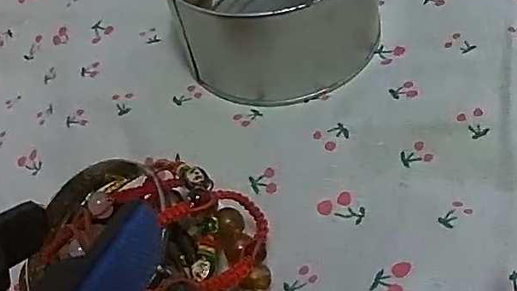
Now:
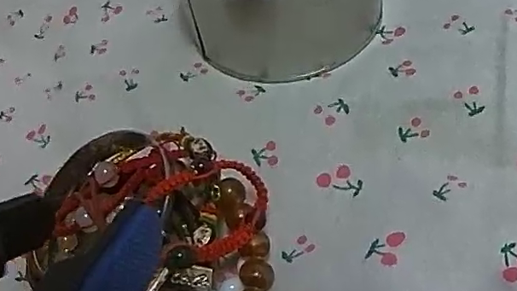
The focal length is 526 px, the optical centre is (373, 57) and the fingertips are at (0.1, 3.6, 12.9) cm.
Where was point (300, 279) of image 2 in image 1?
out of view
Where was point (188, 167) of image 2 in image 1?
[184, 198]
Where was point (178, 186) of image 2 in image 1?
[175, 218]
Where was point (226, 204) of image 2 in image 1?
[225, 235]
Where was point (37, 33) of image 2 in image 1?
[26, 54]
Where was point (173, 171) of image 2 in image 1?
[169, 202]
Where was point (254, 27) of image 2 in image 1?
[250, 49]
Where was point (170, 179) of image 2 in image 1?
[166, 211]
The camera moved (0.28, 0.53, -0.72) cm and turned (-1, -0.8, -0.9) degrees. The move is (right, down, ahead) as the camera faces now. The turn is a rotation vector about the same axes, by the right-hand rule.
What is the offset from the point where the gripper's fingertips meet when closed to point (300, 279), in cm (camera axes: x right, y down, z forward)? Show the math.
Match in image 1: out of view, so can't triangulate
Depth ≈ 17.0 cm
Right of the camera ≈ -2.5 cm
Down from the camera ≈ 7.7 cm
From the fingertips = (right, down, depth) - fingertips = (-2.5, 7.7, 17.0) - (0.1, 3.6, 12.9) = (-2.6, 4.1, 4.1) cm
Would the fingertips close on that exact spot? no
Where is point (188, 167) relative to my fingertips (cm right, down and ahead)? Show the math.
Match in image 1: (184, 198)
Lens distortion: too large to triangulate
Depth ≈ 17.9 cm
Right of the camera ≈ -6.7 cm
Down from the camera ≈ 4.0 cm
From the fingertips = (right, down, depth) - fingertips = (-6.7, 4.0, 17.9) - (0.1, 3.6, 12.9) = (-6.8, 0.4, 5.0) cm
Would the fingertips close on that exact spot? no
